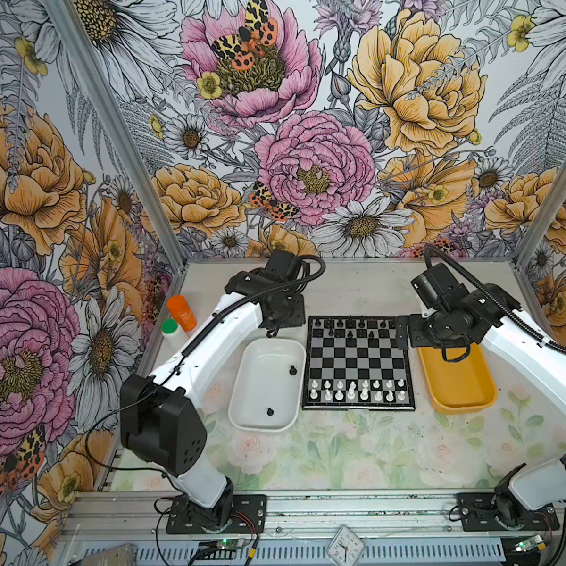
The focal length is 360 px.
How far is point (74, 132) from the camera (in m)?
0.79
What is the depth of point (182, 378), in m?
0.46
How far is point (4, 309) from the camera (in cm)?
61.1
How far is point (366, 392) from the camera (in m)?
0.89
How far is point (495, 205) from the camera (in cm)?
112.9
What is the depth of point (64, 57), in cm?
75.7
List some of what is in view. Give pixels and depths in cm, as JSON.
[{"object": "white bottle green cap", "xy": [173, 337], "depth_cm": 95.0}, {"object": "aluminium frame rail", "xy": [120, 516], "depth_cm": 76.3}, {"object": "orange bottle", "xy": [180, 307], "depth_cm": 99.4}, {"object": "black white chess board", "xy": [350, 362], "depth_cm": 98.1}]
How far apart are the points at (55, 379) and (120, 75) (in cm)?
70.0
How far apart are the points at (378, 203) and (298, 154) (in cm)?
28.8
